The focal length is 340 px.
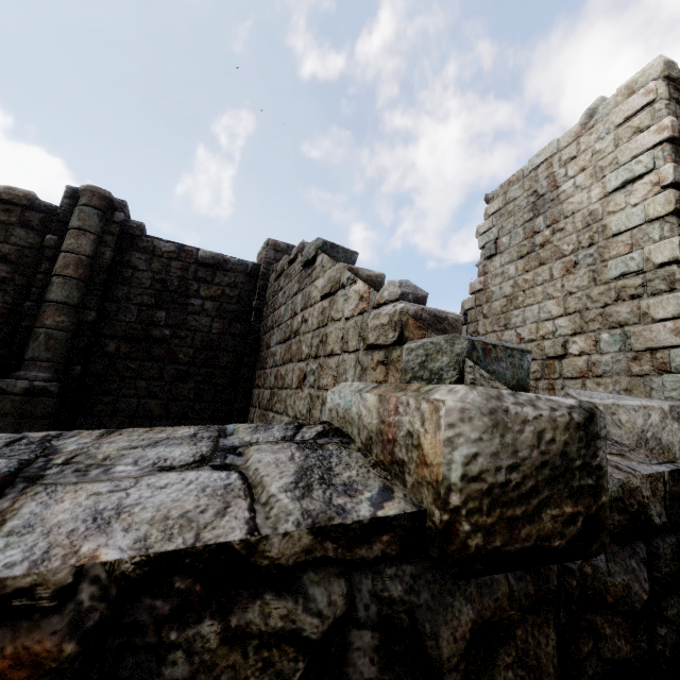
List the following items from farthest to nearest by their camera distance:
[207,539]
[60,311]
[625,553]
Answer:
[60,311] → [625,553] → [207,539]

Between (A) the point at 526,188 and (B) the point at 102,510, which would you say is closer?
(B) the point at 102,510

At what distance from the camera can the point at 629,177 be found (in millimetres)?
5871

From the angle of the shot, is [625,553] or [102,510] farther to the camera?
[625,553]

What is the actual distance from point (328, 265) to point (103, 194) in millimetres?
6777

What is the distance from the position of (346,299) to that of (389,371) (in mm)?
1566

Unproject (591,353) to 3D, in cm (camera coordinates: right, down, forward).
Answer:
(453, 24, 613)

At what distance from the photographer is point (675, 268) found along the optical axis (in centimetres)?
510

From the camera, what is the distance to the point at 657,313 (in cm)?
518

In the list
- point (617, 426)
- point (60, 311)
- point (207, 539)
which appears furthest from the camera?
point (60, 311)

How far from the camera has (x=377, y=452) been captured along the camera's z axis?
1062 mm

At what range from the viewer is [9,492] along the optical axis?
69 centimetres

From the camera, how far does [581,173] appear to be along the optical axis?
22.5 feet

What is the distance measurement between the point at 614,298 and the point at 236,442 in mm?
7071

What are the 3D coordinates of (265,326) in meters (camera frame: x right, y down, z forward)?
(-2.03, -0.36, 9.20)

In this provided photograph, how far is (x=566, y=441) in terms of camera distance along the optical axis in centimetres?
96

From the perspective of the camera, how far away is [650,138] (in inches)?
222

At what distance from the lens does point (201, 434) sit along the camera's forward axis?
1.12m

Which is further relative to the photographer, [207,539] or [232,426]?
[232,426]

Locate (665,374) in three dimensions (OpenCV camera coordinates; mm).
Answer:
(4797, 509, 5008)

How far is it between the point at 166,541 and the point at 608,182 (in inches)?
328

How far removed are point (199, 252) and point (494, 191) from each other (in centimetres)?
844

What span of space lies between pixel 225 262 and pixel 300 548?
33.5 feet
